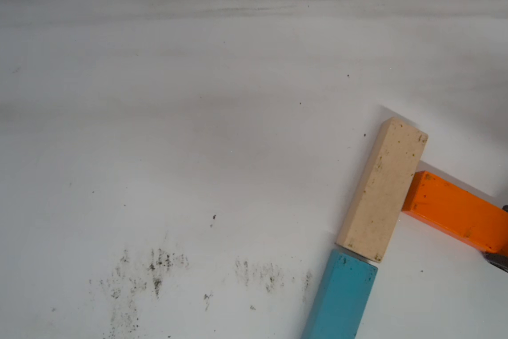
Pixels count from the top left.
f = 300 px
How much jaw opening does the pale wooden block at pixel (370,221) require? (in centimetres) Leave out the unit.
3.2
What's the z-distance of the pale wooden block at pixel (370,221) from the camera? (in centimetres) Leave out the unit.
19.5
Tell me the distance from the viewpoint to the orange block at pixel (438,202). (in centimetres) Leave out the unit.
20.0
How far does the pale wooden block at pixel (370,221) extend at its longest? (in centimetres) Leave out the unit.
8.8
